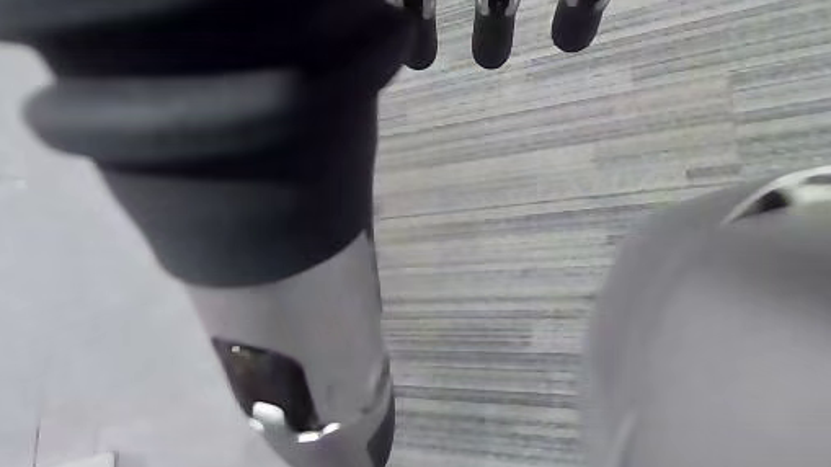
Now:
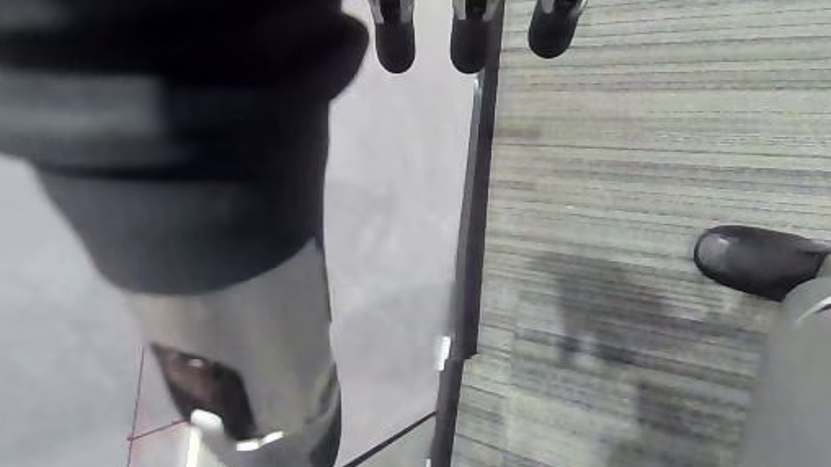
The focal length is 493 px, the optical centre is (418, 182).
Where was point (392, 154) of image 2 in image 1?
hidden
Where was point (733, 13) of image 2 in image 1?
[508, 95]
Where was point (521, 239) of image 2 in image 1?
hidden
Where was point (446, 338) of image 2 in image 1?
hidden
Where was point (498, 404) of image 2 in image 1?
hidden
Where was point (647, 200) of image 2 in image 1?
[467, 254]
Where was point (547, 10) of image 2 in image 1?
on the gripper
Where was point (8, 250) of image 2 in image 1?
out of view
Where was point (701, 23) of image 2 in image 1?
[487, 105]
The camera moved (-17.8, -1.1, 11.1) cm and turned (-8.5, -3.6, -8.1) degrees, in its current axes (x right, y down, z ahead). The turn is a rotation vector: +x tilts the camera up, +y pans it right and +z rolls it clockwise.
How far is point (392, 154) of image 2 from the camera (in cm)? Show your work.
Match in image 1: hidden, so can't triangulate
Depth by eye ≈ 47.7 cm
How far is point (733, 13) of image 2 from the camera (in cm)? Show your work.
Match in image 1: (508, 95)
Lens distortion: small
With the camera's turn undone = (508, 95) rotated by (8.5, 3.6, 8.1) degrees = (562, 32)
Parallax in x = 562 − 733 = -171 px
Pixels from centre = 562 − 418 = 144 px
Depth = (focal length × move right − pixels from centre × move ahead) ÷ parallax = (493 × (-17.8) − 144 × 11.1) ÷ (-171) = (-8775.4 − 1598.4) ÷ (-171) = -10373.8 ÷ (-171) = 60.7 cm
